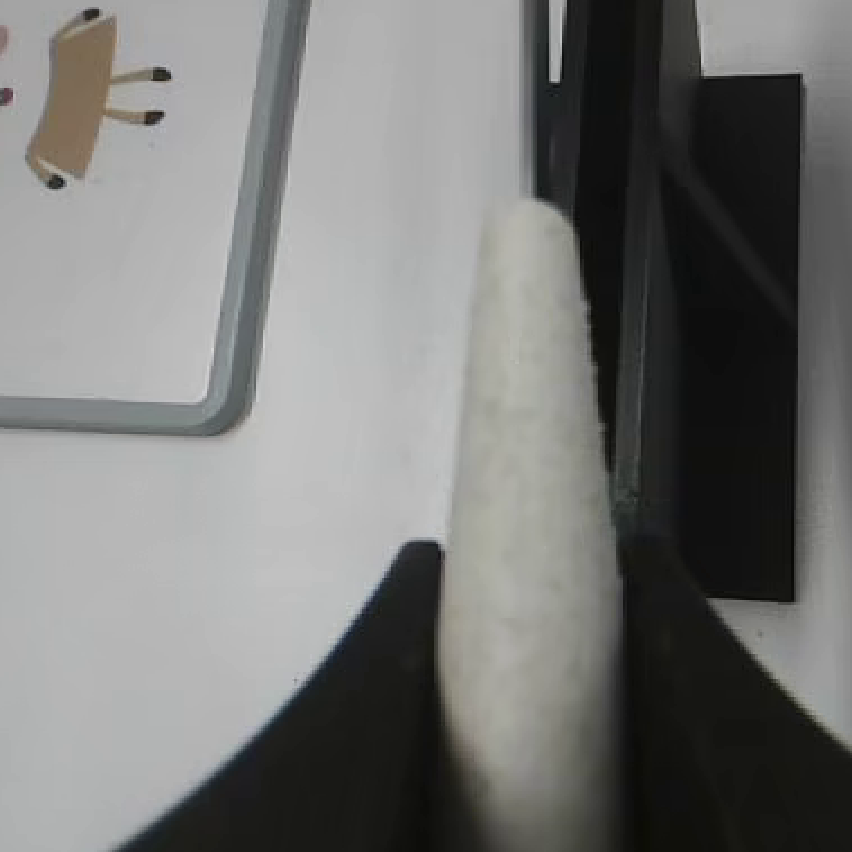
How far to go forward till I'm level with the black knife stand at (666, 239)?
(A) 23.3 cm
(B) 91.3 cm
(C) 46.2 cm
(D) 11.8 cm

D

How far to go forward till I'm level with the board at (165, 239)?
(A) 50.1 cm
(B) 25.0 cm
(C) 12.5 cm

B

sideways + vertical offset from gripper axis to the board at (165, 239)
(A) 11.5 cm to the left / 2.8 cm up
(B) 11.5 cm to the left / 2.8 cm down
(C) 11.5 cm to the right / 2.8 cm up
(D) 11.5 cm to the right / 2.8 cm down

B

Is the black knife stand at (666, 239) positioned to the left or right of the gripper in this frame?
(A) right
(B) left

A

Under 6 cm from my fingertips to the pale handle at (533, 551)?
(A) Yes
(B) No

A

